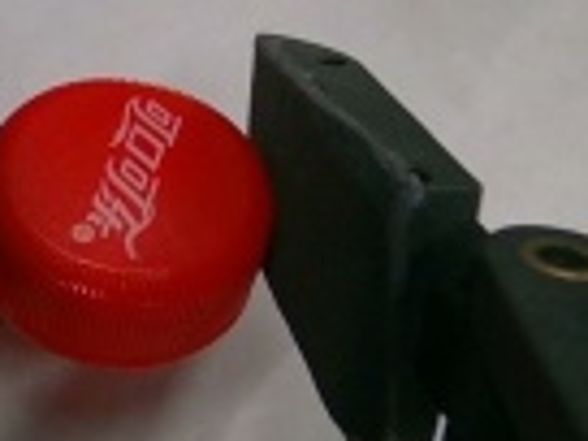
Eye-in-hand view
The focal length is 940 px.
**Question:** distance camera the red bottle cap seen at (127, 222)
(1) 14.4 cm
(2) 8.6 cm
**Answer:** 2

**Question:** Which one is farther, camera-wise: the spot at pixel (386, 356) or the spot at pixel (512, 28)?
(1) the spot at pixel (512, 28)
(2) the spot at pixel (386, 356)
**Answer:** 1

**Question:** Looking at this photo, is the spot at pixel (140, 45) farther from the camera than the spot at pixel (460, 192)?
(1) No
(2) Yes
**Answer:** 2

**Question:** For the spot at pixel (149, 41) and the spot at pixel (45, 196), how much farther from the camera is the first?
(1) 6.4 cm
(2) 4.2 cm
**Answer:** 2

**Question:** What's the depth of the spot at pixel (28, 417) in this frame?
(1) 10.2 cm
(2) 4.7 cm
(3) 48.2 cm
(4) 22.1 cm
**Answer:** 1

